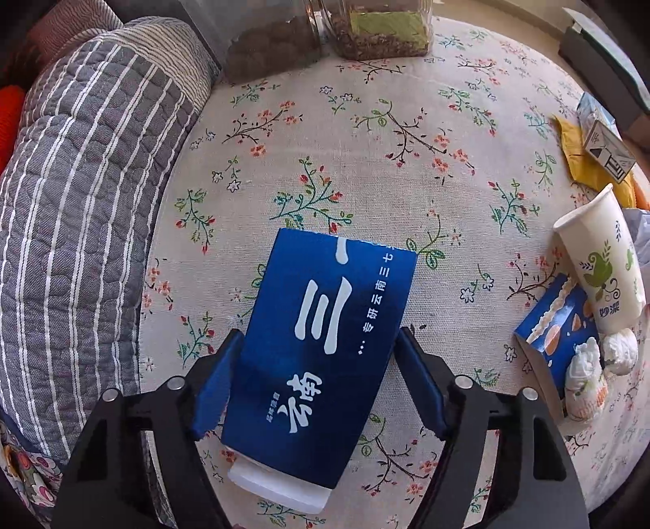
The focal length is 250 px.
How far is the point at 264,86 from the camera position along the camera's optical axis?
0.542 ft

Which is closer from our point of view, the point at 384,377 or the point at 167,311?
the point at 384,377

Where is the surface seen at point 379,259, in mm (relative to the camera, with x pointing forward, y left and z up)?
(88, -21, 4)

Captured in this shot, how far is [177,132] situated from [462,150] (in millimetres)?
213

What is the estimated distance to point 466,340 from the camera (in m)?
0.113

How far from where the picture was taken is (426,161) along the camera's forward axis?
5.22 inches

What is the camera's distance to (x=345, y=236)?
133mm

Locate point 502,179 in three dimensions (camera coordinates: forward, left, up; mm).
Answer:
(123, -118, 58)

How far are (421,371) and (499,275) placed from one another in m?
0.080

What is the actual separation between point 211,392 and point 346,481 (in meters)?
0.104

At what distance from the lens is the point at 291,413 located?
81 mm

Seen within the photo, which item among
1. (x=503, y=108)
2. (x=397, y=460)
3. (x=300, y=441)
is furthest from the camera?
(x=503, y=108)

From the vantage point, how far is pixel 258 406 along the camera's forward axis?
8.4cm

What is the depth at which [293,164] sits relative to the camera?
0.146 meters

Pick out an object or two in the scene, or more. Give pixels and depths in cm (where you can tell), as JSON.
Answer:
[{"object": "floral table", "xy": [366, 163], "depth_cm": 13.8}, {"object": "striped cushion", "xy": [81, 204]}]

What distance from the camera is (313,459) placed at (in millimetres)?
76

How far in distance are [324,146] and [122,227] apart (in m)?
0.146

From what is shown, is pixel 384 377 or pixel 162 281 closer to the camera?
pixel 384 377
